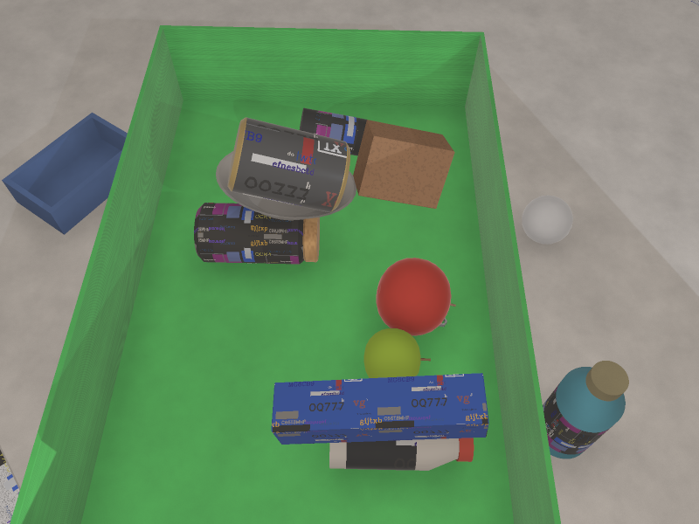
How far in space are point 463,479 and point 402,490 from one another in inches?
2.31

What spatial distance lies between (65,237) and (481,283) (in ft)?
1.612

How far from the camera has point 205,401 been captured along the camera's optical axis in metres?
0.621

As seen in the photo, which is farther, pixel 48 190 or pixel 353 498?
pixel 48 190

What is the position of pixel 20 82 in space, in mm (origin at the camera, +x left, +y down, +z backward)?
(468, -256, -880)

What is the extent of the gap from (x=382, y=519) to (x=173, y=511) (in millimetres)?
190

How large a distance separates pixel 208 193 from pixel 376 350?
316mm

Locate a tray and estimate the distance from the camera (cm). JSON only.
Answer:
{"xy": [68, 172], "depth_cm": 78.5}

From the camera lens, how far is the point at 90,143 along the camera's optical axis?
0.806 m

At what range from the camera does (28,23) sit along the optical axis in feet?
3.131

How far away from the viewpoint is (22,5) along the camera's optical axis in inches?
38.51

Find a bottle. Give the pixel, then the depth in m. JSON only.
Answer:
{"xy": [584, 408], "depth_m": 0.514}

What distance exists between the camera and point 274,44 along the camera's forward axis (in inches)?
30.63

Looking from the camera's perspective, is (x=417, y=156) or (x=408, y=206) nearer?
(x=417, y=156)

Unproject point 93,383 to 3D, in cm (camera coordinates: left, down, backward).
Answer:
(23.9, 11.4, -57.7)

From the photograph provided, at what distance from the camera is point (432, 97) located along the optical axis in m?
0.845

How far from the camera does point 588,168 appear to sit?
2.630ft

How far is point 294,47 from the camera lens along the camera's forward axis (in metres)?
0.782

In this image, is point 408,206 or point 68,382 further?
point 408,206
